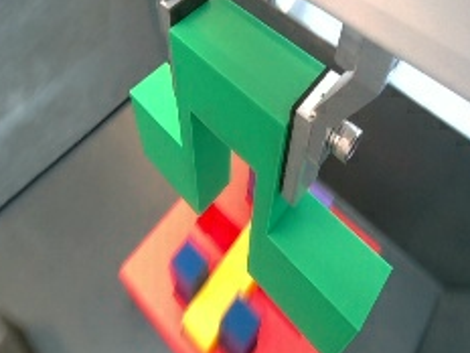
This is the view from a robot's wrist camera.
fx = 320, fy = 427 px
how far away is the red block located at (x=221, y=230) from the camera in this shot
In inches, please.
Close to 17.0 inches.

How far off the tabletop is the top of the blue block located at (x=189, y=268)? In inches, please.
Its top is 4.3 inches up.

